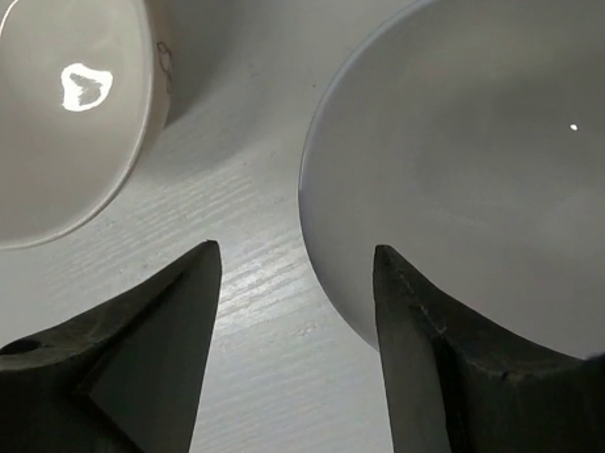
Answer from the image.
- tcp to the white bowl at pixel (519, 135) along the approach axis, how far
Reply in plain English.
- 2.3 inches in the pointing direction.
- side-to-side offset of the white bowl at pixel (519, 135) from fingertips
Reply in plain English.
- For the white bowl at pixel (519, 135): 3.2 inches to the right.
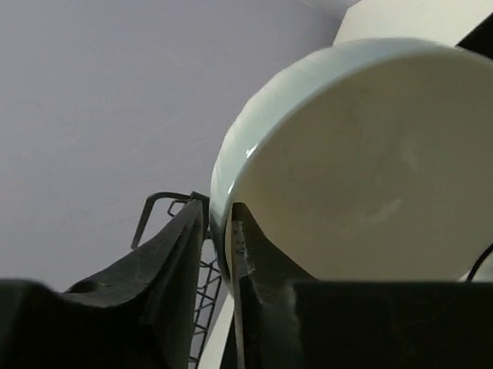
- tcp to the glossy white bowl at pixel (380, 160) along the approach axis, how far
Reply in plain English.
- 1.2 inches in the pointing direction.
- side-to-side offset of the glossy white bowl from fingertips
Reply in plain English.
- For the glossy white bowl: 2.7 inches to the right.
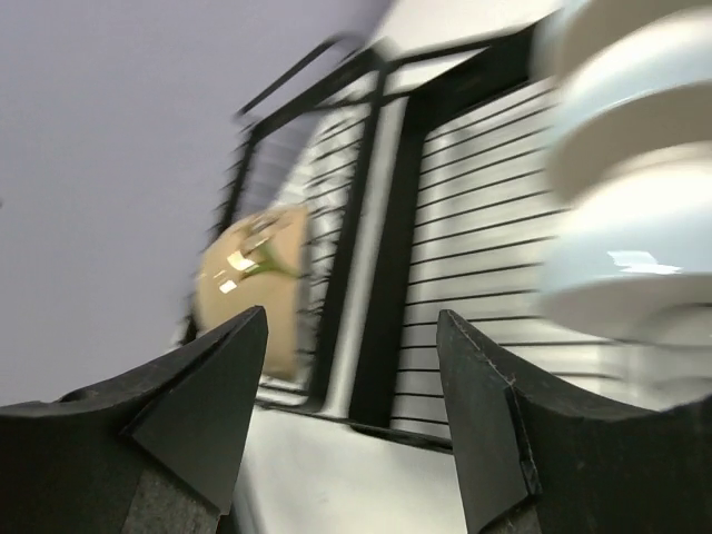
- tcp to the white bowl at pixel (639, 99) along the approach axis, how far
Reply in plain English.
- 2.9 inches in the pointing direction.
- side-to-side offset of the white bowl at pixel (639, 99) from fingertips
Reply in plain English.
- For the white bowl at pixel (639, 99): 4.3 inches to the right.
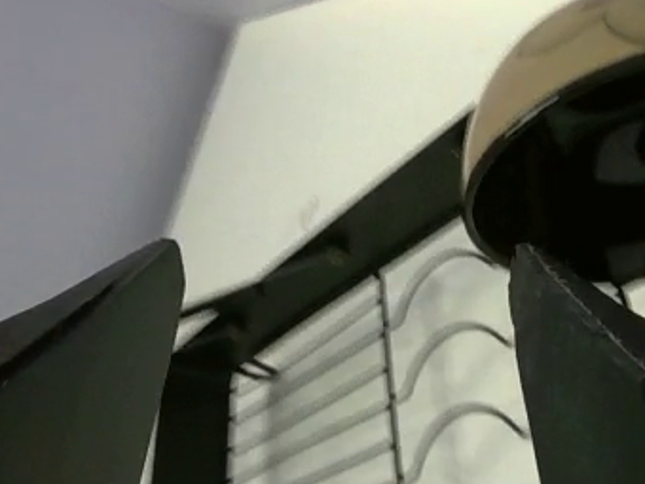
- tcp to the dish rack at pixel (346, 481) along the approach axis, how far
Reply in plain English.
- 1.3 inches in the pointing direction.
